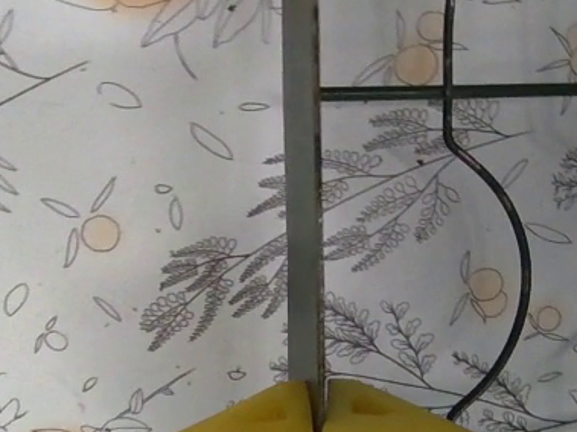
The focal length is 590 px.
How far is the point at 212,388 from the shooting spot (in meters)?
0.15

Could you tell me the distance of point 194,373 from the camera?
0.495 feet

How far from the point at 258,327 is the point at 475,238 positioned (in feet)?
0.20

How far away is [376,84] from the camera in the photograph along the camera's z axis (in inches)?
5.90

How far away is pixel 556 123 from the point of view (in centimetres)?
15.5

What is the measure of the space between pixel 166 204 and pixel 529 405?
4.33 inches

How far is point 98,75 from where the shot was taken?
5.66 inches

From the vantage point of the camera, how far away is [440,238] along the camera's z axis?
15.4cm

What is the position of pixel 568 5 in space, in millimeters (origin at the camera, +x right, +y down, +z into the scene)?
(74, -56, 153)

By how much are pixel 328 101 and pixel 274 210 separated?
0.101ft

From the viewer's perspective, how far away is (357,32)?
14.8 cm

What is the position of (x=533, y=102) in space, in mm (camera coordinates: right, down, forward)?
(65, -30, 154)

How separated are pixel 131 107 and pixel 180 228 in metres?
0.03

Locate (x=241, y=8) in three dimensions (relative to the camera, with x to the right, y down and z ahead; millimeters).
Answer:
(-12, -52, 146)

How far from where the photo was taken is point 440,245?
15.4 cm

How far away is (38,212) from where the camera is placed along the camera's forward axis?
145 millimetres

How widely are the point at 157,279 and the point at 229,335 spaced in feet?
0.07

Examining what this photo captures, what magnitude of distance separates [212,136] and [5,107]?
0.05 m
